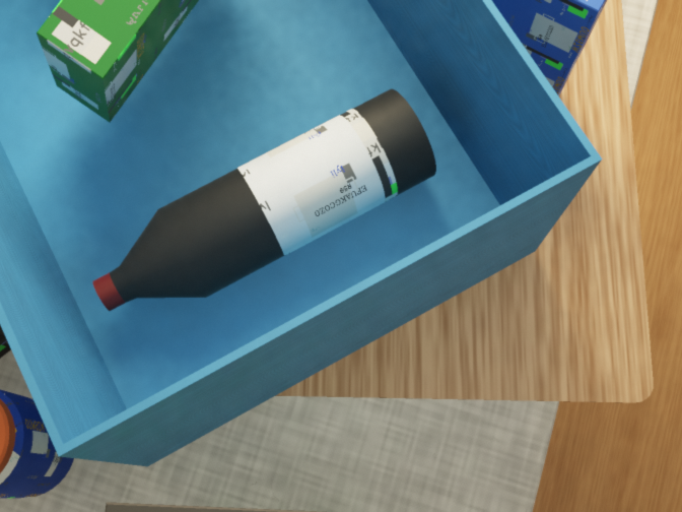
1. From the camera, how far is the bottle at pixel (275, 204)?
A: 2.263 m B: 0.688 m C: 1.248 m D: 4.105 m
B
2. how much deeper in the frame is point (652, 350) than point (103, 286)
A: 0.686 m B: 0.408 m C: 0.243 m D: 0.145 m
A
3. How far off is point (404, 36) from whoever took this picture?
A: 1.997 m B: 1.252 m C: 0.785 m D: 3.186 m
C
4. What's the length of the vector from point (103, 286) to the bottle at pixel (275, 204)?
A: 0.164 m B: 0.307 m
A
